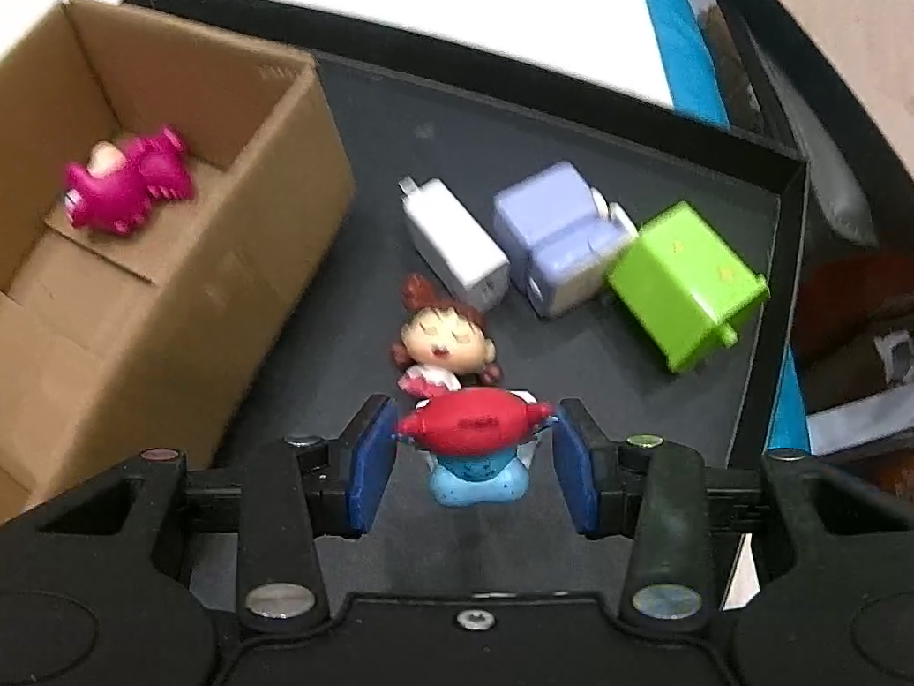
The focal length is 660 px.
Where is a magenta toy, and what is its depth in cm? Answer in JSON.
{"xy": [127, 183], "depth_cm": 27.9}
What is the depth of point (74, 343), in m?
0.27
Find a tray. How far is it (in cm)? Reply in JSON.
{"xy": [765, 341], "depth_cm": 28.2}
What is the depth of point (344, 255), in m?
0.31
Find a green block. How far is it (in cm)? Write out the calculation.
Location: (685, 289)
Opposite edges: (644, 329), (727, 243)
Size in the image = √((727 - 644)² + (329 - 243)²) = 120 px
Real size ≈ 5.0 cm
Distance = focal length · real size / size in the image = 660 · 5.0 / 120 = 27.5 cm
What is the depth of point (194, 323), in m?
0.20
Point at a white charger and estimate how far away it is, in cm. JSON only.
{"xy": [452, 240], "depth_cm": 27.4}
